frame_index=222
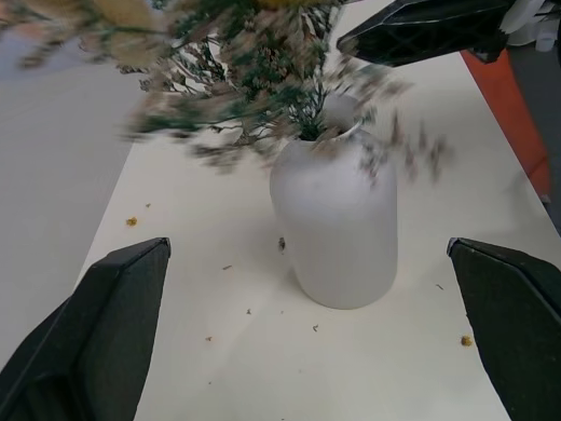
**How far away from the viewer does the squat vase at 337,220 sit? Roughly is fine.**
24 cm

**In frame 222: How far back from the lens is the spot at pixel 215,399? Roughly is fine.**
26 cm

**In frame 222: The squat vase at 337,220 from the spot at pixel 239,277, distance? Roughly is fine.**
11 cm

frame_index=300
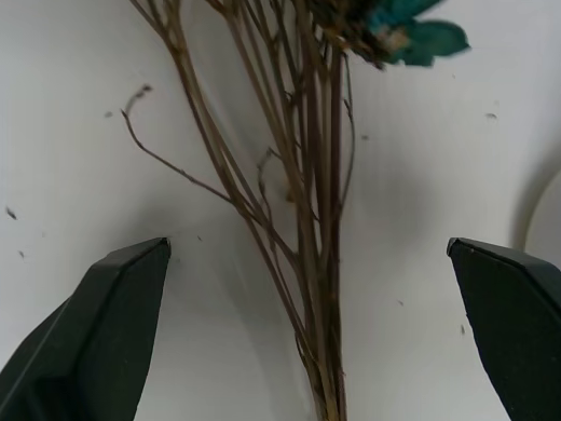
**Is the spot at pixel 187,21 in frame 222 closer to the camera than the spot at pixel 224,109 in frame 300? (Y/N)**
N

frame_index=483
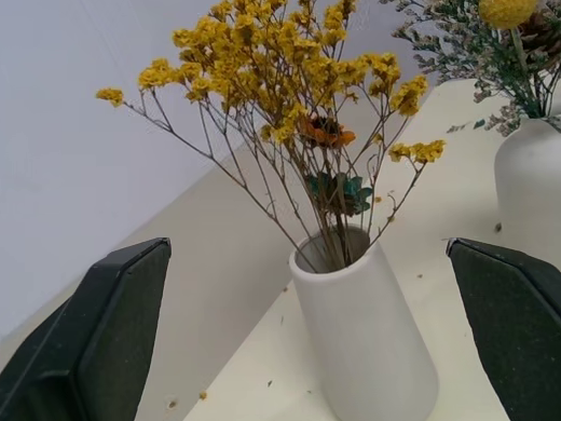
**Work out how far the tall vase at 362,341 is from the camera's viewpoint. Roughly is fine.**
27 cm

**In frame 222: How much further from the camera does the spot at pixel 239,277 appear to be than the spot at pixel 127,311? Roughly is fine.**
25 cm

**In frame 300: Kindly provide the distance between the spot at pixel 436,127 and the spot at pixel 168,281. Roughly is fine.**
9 cm

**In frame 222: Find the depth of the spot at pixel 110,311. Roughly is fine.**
7 cm

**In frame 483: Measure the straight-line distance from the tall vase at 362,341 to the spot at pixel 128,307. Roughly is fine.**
22 cm

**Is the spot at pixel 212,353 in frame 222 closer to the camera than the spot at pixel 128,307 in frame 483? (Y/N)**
N

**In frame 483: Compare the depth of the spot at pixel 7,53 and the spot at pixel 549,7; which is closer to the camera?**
the spot at pixel 549,7

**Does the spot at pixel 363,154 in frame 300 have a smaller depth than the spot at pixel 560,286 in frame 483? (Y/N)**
N

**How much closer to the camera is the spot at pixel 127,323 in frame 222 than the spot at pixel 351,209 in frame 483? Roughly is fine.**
19 cm

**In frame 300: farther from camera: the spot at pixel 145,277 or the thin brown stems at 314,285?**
the thin brown stems at 314,285

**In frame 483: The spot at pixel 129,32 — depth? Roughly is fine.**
71 cm

